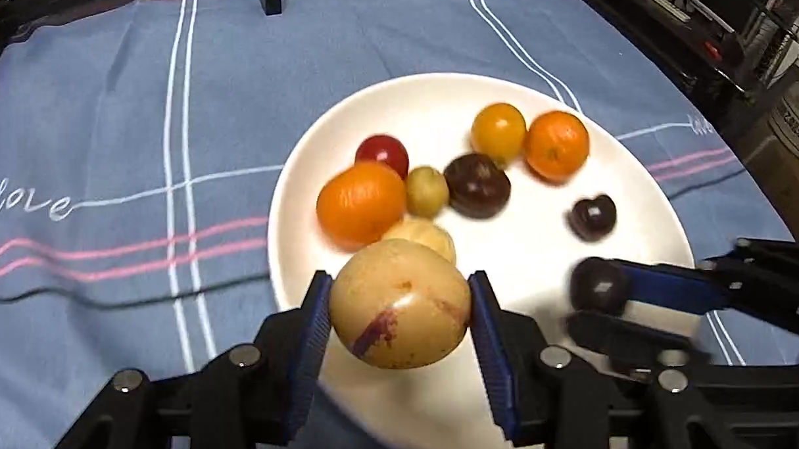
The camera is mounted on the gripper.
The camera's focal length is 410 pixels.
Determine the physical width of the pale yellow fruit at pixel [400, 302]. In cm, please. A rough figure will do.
around 4 cm
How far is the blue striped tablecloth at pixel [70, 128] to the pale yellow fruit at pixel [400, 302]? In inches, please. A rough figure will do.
around 11 in
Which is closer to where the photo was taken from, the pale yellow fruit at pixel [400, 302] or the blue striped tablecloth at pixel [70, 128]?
the pale yellow fruit
